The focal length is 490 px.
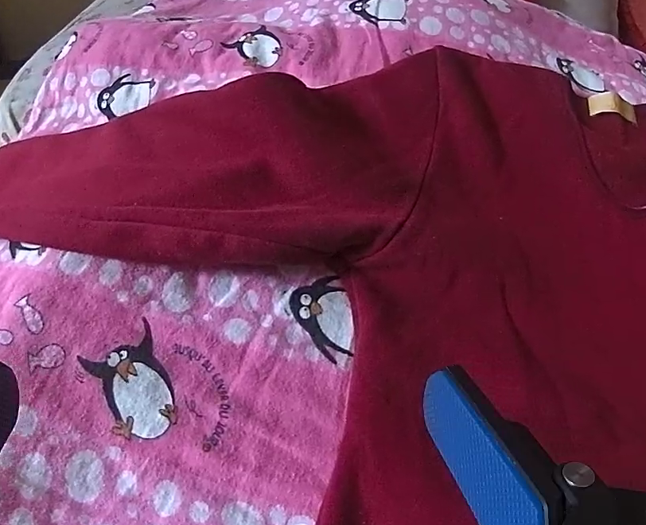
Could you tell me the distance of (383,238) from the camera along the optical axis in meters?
0.26

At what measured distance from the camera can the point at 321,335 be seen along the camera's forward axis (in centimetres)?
25.3

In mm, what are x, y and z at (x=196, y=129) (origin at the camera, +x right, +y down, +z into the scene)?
(-78, -84, 291)

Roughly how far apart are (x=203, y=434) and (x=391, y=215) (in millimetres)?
154

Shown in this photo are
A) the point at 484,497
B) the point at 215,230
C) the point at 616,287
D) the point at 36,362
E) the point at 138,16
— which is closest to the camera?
the point at 484,497

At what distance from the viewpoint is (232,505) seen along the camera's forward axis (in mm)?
195

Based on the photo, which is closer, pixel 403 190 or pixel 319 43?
pixel 403 190

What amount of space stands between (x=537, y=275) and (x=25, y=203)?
1.036 ft

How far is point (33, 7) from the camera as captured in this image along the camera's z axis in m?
1.26

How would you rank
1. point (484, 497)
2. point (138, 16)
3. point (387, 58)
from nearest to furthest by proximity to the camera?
1. point (484, 497)
2. point (387, 58)
3. point (138, 16)

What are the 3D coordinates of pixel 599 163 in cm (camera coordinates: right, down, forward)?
(20.1, -6.5, 30.5)

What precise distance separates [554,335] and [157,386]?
0.21m

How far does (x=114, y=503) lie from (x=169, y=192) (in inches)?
6.58

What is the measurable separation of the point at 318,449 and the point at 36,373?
13.9cm

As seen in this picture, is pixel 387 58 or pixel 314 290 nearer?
pixel 314 290

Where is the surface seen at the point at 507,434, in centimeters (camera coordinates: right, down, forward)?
(3.7, 3.3, 8.8)

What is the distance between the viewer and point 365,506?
0.636 ft

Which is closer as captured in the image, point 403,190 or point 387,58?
point 403,190

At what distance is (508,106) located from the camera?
314mm

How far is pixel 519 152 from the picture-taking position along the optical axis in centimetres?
31.2

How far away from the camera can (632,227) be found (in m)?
0.30

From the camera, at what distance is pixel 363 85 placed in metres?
0.32

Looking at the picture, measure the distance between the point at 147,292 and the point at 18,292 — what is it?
0.07 m
